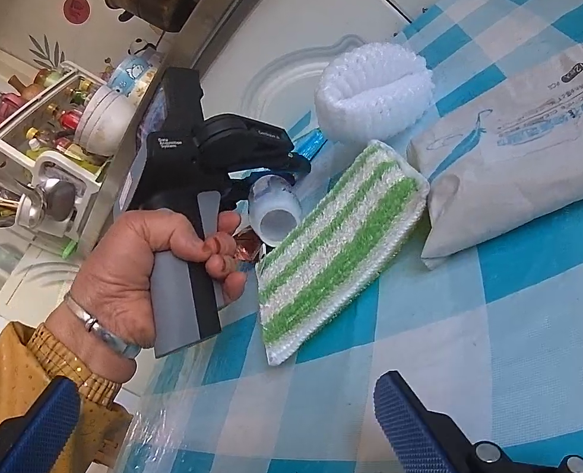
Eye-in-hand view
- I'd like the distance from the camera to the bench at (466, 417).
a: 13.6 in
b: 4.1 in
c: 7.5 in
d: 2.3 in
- b
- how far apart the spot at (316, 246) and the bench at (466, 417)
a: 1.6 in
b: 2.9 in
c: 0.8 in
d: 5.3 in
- d
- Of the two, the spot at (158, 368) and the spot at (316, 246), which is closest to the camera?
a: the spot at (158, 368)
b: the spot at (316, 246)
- b
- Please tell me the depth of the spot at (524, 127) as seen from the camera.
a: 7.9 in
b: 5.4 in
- b
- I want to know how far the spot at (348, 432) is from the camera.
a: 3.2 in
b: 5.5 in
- b
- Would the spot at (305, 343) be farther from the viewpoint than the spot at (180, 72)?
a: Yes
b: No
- b
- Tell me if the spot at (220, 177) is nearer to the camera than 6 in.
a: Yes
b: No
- b
